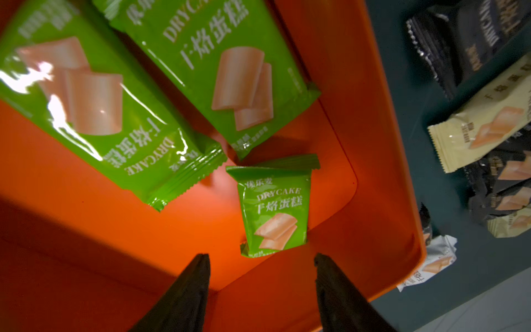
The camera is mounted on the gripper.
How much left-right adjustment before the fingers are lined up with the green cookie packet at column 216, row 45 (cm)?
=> 1.7 centimetres left
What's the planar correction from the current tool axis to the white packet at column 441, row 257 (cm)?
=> 18.0 centimetres right; 7.8 centimetres down
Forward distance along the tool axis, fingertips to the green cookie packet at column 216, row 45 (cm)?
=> 1.7 centimetres
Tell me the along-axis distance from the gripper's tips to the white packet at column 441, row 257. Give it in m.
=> 0.064 metres
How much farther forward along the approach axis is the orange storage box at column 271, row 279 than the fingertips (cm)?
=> 2.5 centimetres
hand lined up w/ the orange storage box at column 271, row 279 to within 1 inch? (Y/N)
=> N
